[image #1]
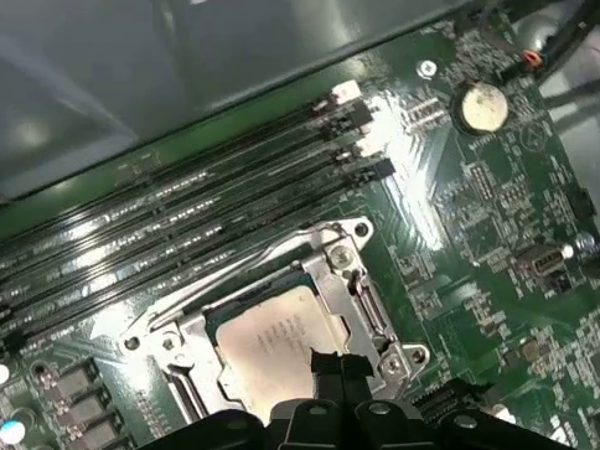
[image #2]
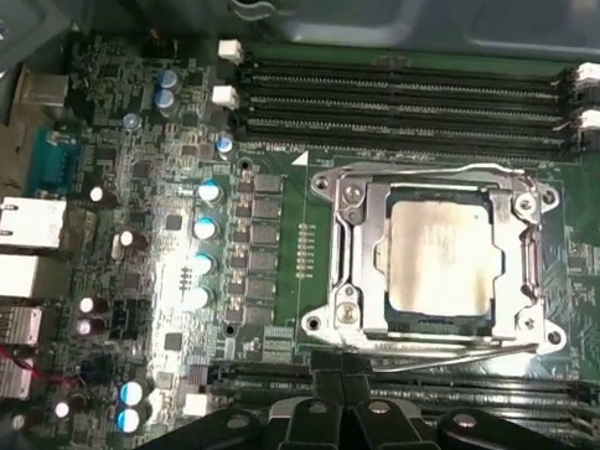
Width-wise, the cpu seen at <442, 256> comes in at 4.5 cm.
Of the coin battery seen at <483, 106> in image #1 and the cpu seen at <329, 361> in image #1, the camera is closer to the cpu.
